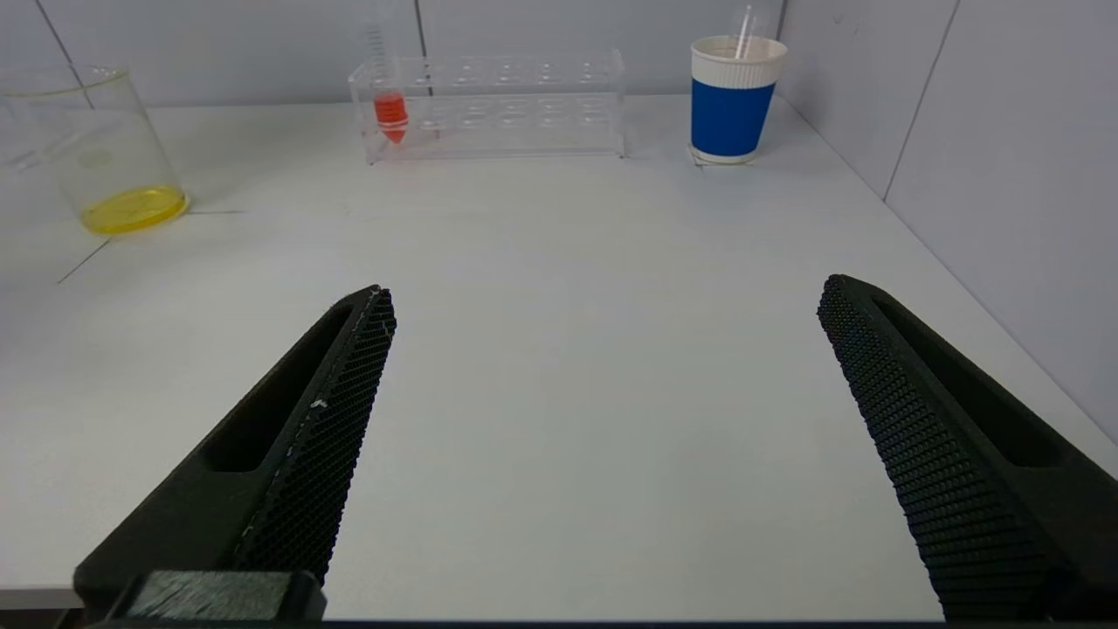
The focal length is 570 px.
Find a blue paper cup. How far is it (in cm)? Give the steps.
Pixel: (731, 81)
Edge pixels: (734, 163), (739, 59)
Size in pixels = √((739 - 734)² + (163 - 59)²) = 104 px
True size ≈ 8.7 cm
Distance = focal length × true size / size in pixels = 570 × 8.7 / 104 = 47.7 cm
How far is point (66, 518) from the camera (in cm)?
24.2
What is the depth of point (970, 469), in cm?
7.6
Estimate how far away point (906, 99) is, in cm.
41.4
